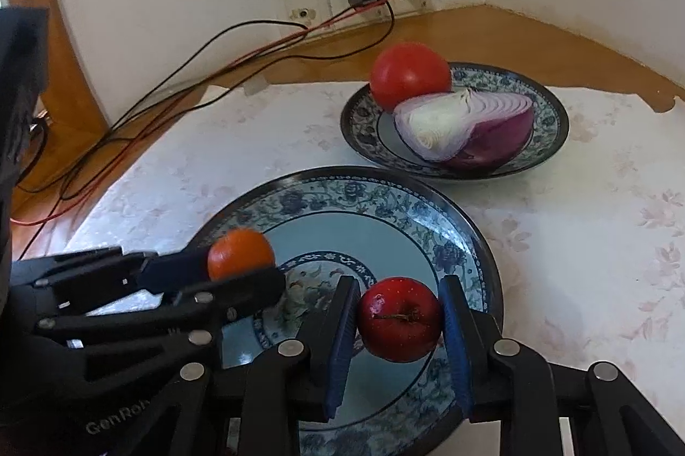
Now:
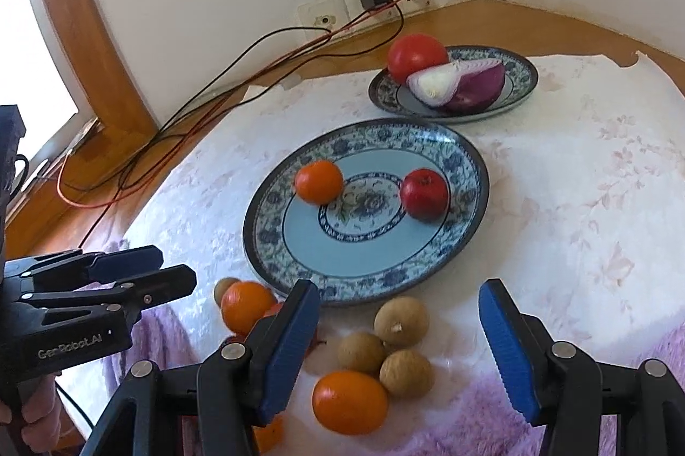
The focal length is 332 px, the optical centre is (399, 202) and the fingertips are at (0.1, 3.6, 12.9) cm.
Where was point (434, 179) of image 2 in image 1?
[418, 299]
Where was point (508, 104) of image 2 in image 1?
[528, 160]
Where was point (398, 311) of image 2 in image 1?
out of view
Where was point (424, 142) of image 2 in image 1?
[409, 212]
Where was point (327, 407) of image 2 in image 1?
out of view
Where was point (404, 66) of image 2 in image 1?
[393, 86]
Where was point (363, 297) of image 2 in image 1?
out of view
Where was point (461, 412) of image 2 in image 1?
out of view
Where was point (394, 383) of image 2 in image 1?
out of view
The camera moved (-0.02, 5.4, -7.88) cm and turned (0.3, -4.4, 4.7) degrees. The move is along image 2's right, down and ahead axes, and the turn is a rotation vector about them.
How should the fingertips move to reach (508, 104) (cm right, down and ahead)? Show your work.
Match in image 1: (528, 160)
Lens distortion: small
Without the rotation = (528, 160) rotated by (-0.3, 4.4, -4.7) degrees = (554, 149)
Disparity in x = 554 - 508 = 46 px
Pixels from centre = 554 - 399 = 155 px
Depth = (focal length * move right - pixels from centre * move ahead) / disparity = (332 * (-0.02) - 155 * (-7.88)) / 46 = (-6.64 - (-1221.4)) / 46 = 1214.76 / 46 = 26.4 cm
Right of the camera ~ 9.3 cm
Down from the camera ~ -8.3 cm
Offset = (right, down, depth) - fingertips = (9.3, -8.3, 26.4) - (0.1, 3.6, 12.9) = (9.2, -11.9, 13.5) cm
Between the fingers? no
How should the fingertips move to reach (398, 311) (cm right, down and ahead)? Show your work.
Match in image 1: out of view, so can't triangulate
Estimated depth ~ 15.1 cm
Right of the camera ~ 0.0 cm
Down from the camera ~ 5.2 cm
Offset = (right, down, depth) - fingertips = (0.0, 5.2, 15.1) - (0.1, 3.6, 12.9) = (-0.1, 1.6, 2.2) cm
Between the fingers? no
